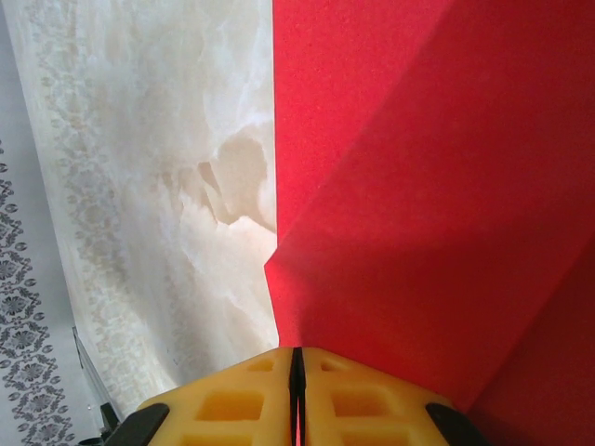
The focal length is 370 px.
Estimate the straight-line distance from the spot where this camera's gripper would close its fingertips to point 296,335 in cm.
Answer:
0.7

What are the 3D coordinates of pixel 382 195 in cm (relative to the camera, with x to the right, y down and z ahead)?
(1.5, -0.6, 6.6)

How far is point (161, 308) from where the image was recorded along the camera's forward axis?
195 millimetres

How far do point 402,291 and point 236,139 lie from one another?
0.064 metres

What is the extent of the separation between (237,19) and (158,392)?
23.3 cm

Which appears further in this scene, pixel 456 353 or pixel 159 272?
pixel 159 272

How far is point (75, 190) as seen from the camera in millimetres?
322

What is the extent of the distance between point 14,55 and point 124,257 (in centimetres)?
40.7

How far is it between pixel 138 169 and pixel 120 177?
0.036m

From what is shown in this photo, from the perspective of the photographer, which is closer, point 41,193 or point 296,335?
point 296,335

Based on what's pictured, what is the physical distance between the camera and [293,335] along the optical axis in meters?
0.097

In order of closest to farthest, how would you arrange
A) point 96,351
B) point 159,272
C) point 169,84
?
point 169,84
point 159,272
point 96,351

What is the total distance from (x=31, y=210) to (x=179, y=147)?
54.5cm

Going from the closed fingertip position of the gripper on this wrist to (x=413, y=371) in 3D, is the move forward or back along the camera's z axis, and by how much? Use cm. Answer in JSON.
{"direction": "back", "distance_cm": 2.4}

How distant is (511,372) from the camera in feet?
0.184

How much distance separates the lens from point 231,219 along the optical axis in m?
0.116

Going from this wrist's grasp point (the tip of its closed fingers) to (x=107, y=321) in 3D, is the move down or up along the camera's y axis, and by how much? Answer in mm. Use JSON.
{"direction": "down", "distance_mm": 53}

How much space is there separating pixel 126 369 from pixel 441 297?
32.1 cm

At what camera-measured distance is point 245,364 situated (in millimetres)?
79

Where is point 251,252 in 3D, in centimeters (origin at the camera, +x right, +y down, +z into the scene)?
(-1.4, 0.8, 11.1)

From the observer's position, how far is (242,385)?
0.070 meters

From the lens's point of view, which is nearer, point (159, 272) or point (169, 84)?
point (169, 84)

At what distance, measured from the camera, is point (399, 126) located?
6.0 cm

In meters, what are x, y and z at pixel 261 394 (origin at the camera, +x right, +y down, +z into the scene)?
(-0.007, 0.031, 0.068)

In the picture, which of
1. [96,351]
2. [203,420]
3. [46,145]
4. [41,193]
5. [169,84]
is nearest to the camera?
[203,420]

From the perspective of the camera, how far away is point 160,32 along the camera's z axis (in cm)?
12.8

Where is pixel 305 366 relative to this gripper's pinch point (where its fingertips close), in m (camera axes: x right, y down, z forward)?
(0.001, -0.006, -0.015)
